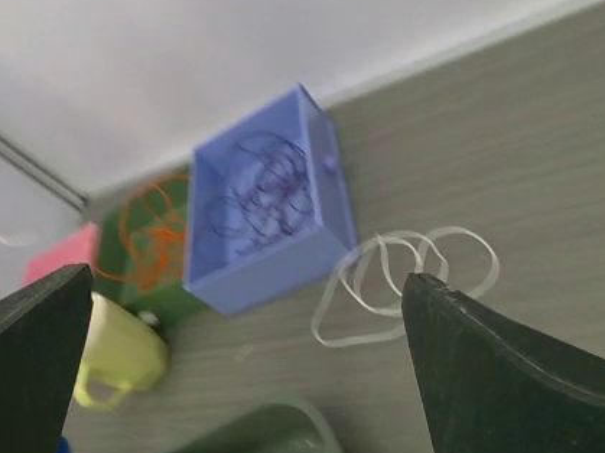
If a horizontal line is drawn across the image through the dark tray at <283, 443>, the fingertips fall above it.
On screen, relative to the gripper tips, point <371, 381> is lower.
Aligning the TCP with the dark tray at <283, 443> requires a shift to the right.
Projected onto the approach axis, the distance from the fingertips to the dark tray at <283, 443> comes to 8.1cm.
